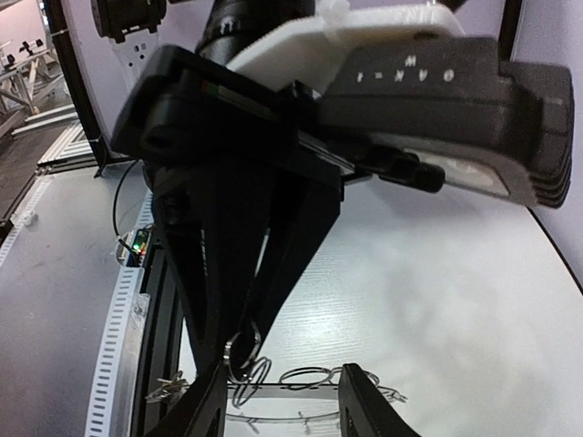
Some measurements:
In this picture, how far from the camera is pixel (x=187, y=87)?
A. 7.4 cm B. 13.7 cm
A
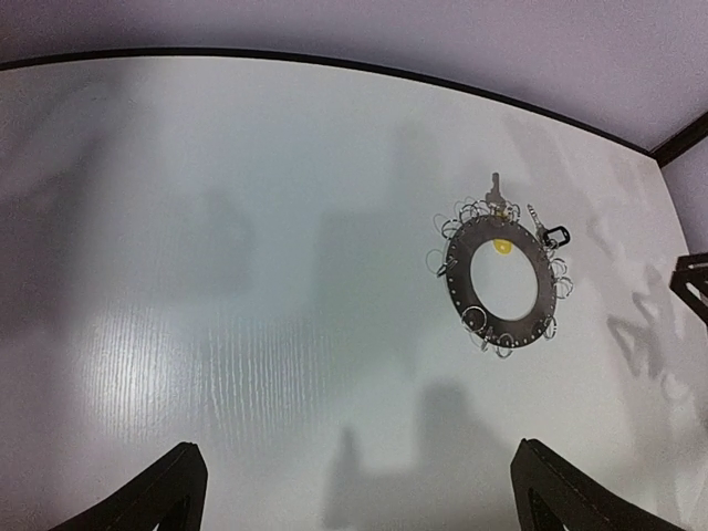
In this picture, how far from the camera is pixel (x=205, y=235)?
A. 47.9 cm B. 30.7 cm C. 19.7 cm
B
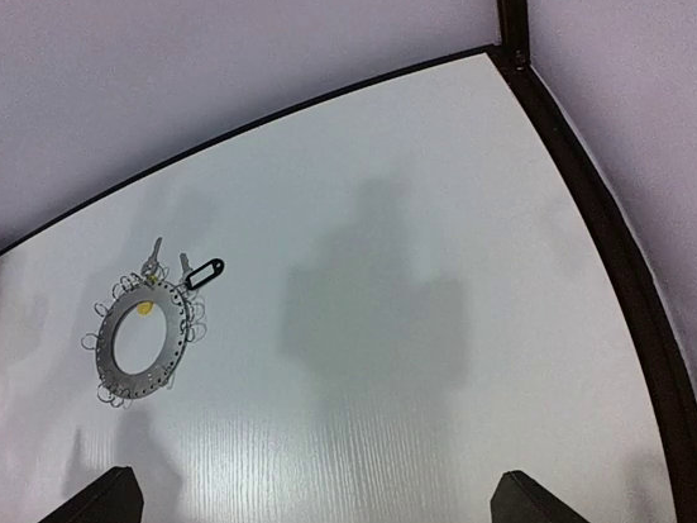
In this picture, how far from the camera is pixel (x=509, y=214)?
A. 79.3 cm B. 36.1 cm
B
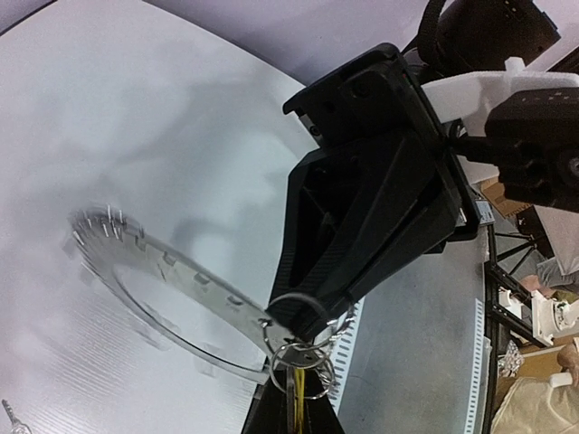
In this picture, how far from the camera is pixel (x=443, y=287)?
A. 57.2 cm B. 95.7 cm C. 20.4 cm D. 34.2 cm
A
